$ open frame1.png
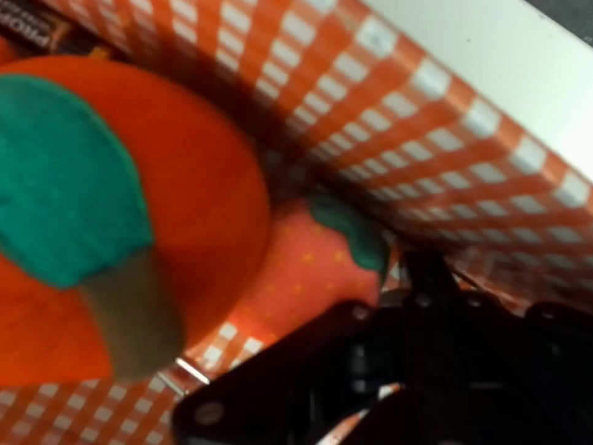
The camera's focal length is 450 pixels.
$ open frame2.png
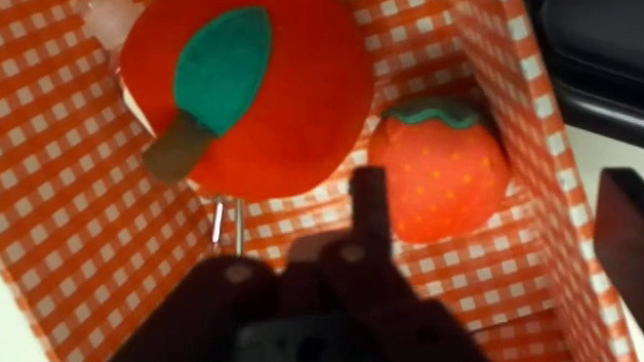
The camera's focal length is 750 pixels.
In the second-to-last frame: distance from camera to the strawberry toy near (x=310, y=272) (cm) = 13
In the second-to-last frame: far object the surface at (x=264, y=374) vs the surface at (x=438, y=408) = surface at (x=264, y=374)
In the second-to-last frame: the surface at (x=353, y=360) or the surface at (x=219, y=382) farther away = surface at (x=353, y=360)
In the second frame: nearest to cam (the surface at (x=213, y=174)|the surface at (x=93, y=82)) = surface at (x=213, y=174)
